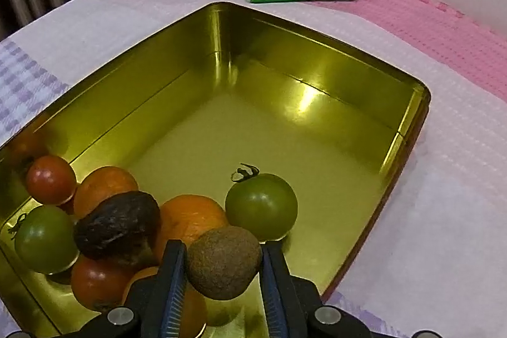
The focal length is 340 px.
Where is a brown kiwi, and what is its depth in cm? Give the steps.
Pixel: (224, 263)
Edges: (186, 263), (260, 263)
Size in the image = 260 − 186 = 74 px
Physical size ≈ 2.4 cm
Depth = focal length × physical size / size in the image = 340 × 2.4 / 74 = 11.0 cm
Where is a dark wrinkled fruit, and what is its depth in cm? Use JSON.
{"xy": [117, 227], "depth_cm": 12.9}
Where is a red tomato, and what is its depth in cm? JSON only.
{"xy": [50, 178], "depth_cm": 18.1}
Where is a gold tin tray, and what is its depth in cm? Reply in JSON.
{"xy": [335, 52], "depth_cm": 21.0}
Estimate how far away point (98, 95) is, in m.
0.208
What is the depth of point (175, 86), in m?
0.253
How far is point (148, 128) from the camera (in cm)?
22.9
